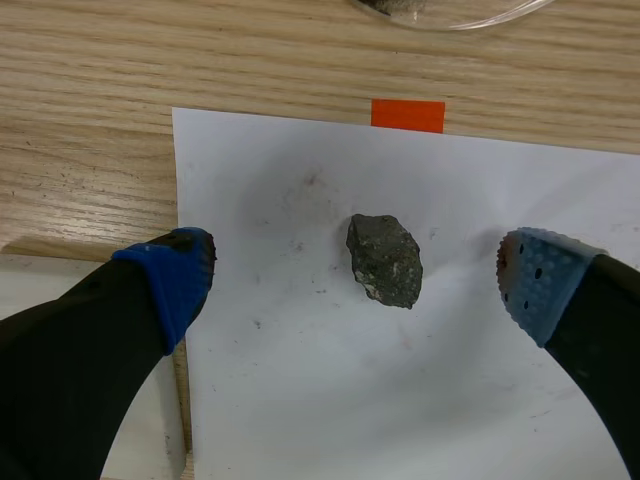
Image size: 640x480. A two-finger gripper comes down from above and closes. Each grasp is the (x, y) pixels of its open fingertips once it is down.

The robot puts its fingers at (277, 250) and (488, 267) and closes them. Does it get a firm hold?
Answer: Yes

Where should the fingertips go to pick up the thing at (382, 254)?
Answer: [[316, 264], [455, 248]]

